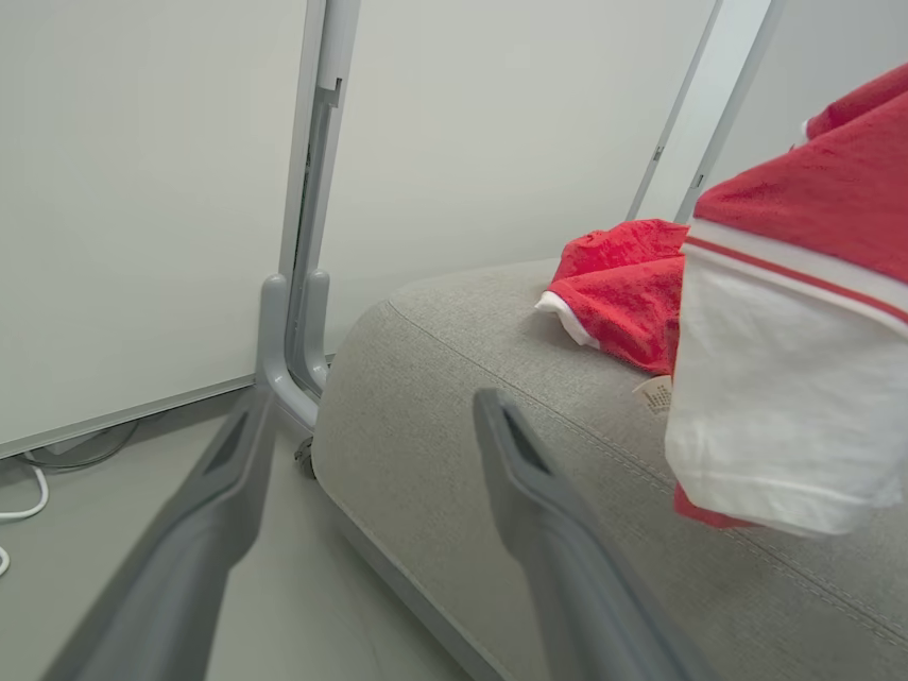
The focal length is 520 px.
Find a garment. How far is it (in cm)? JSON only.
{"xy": [877, 290], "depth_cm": 18.5}
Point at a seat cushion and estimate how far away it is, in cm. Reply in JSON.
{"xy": [873, 635], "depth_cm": 25.4}
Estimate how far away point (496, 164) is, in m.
0.941
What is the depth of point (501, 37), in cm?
79.1
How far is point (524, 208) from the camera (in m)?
1.074
